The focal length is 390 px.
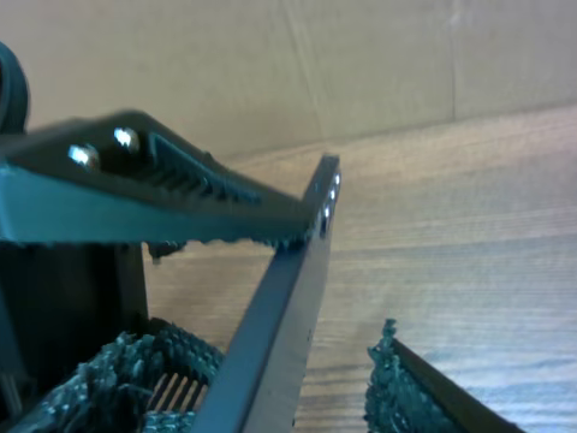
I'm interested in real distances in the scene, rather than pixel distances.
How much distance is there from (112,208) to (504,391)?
0.911ft

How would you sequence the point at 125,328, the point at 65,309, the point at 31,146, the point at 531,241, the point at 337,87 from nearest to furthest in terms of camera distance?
the point at 31,146 < the point at 65,309 < the point at 125,328 < the point at 531,241 < the point at 337,87

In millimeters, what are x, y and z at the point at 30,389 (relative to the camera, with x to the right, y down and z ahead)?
(-84, 56, 121)

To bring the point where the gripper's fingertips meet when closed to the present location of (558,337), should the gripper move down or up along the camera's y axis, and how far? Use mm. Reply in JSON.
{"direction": "down", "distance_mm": 47}

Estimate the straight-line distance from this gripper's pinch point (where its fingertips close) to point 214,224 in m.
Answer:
0.035

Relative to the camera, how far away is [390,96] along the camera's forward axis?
0.425 meters

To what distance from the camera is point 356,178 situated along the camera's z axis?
428 millimetres

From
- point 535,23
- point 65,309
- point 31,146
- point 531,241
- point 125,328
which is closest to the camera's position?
point 31,146

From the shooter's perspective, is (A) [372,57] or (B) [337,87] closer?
(A) [372,57]

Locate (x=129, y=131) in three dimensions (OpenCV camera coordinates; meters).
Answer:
(-0.050, -0.027, 0.119)

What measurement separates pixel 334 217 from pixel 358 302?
0.100m

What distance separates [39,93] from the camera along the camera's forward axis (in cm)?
49.4

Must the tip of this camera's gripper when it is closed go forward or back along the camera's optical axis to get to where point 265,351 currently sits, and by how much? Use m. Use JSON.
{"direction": "back", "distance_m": 0.020}

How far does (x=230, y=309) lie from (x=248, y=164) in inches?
8.14

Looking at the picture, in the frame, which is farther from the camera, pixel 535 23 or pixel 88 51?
pixel 88 51

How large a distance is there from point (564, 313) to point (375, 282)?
0.433 feet

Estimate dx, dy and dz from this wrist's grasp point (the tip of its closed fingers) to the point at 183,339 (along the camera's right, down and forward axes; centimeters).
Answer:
(-4.2, 2.2, 8.2)

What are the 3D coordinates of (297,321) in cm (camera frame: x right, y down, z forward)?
(0.2, 2.6, 9.7)

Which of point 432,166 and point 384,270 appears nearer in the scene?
point 384,270

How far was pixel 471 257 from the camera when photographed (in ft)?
1.078

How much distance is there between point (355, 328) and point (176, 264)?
216 millimetres

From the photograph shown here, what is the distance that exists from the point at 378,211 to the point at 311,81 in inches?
6.25

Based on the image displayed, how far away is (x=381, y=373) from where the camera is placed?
3.65 inches

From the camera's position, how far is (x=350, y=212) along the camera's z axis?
0.401 m

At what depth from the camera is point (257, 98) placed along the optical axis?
45.1cm

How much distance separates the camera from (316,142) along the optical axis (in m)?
0.487

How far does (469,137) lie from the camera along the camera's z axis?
1.356ft
